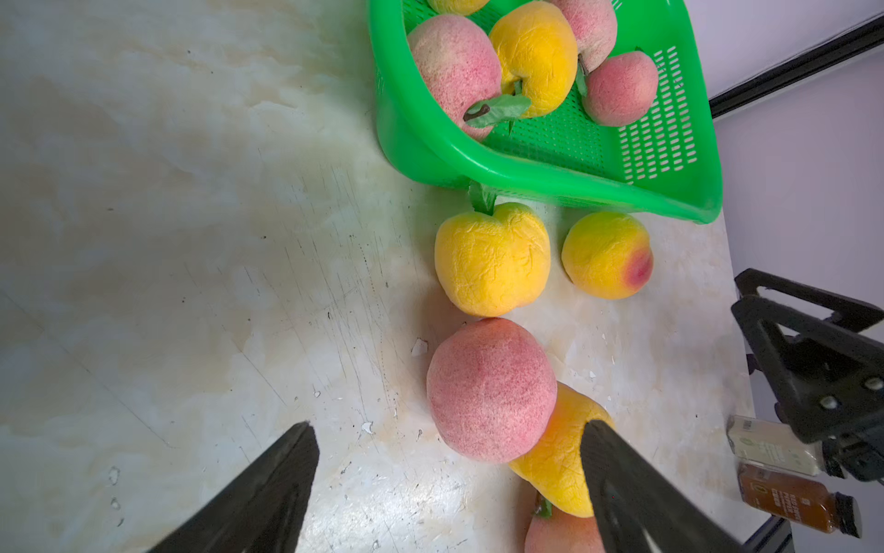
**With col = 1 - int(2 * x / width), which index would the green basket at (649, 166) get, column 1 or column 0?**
column 0

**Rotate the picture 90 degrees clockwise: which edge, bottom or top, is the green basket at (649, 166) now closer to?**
bottom

